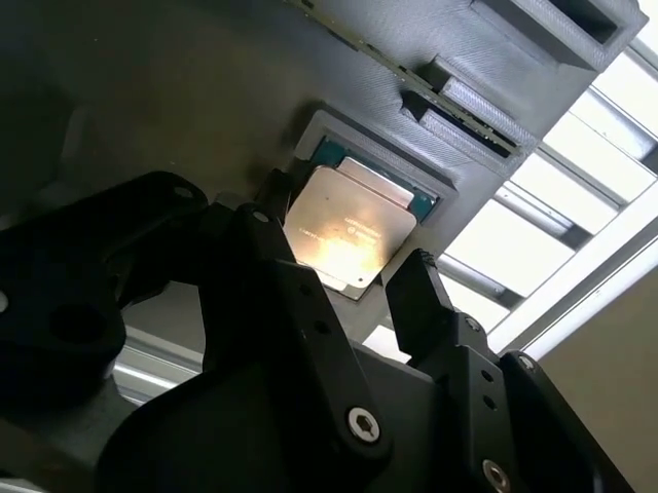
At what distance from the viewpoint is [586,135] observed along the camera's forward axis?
14.9 cm

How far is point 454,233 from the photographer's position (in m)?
0.16

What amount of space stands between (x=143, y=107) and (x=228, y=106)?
0.03 m

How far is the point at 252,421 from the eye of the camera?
0.06 m

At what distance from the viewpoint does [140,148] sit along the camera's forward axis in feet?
0.47

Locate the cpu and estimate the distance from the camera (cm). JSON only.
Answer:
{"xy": [349, 234], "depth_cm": 14.5}

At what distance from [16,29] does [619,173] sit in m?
0.21

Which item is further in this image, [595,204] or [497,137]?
[595,204]

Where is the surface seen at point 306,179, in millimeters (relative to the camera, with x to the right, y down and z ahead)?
(-7, -22, 135)

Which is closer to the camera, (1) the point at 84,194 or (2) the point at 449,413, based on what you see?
(2) the point at 449,413

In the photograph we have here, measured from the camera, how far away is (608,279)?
0.603 ft

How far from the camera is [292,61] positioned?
0.13 meters

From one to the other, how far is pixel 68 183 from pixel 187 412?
0.13 metres

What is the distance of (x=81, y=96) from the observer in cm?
13.3

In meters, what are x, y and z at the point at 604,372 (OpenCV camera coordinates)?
(0.173, 0.080, 0.253)

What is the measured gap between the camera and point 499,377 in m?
0.10

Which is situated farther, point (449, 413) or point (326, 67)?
point (326, 67)

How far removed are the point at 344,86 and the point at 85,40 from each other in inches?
3.21
